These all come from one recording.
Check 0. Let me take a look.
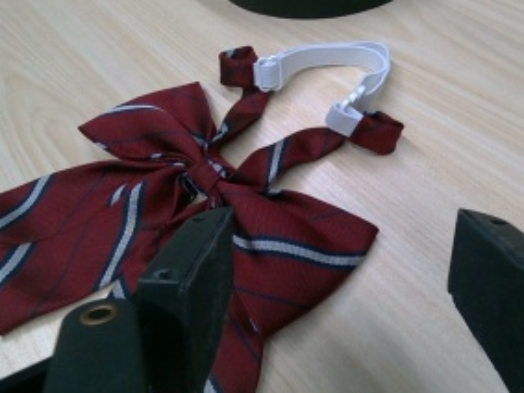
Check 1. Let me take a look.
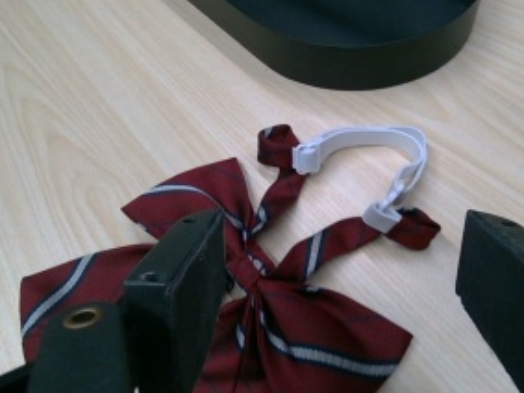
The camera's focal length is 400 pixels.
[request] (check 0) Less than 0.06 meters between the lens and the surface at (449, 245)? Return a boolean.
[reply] False
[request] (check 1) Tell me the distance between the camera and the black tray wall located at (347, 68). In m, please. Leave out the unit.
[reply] 0.215
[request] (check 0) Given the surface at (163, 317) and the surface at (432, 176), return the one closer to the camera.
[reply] surface at (163, 317)
